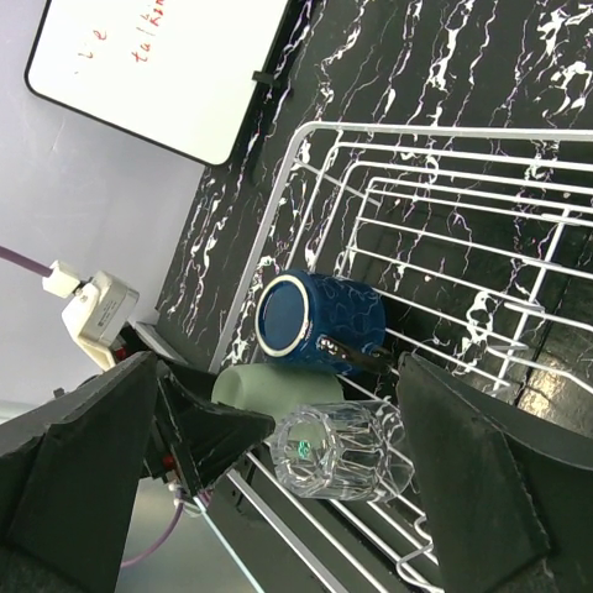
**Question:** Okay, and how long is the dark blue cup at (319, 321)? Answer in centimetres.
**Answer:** 11.4

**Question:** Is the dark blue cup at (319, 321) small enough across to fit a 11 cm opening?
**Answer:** yes

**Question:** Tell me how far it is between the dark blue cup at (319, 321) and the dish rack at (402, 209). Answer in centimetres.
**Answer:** 16.3

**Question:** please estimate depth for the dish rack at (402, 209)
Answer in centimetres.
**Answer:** 47.0

